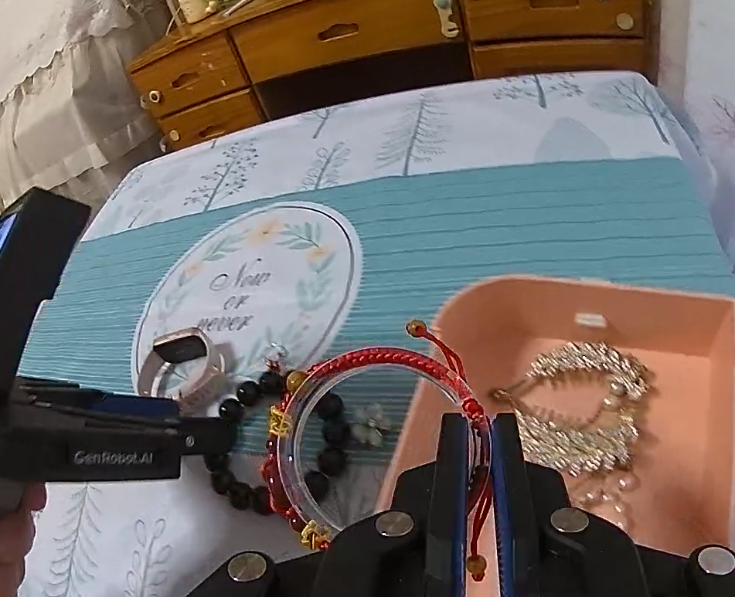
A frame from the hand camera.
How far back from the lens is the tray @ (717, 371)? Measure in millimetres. In this image, the depth of the tray @ (717, 371) is roughly 171 millimetres.
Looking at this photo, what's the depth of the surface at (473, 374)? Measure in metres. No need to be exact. The camera sees the surface at (473, 374) at a depth of 0.23 metres.
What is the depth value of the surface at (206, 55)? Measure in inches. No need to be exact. The surface at (206, 55) appears at a camera distance of 37 inches.
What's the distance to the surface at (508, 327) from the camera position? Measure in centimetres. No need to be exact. The surface at (508, 327) has a depth from the camera of 23 centimetres.
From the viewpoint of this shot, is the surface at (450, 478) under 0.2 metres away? yes
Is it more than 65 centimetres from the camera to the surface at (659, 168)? no
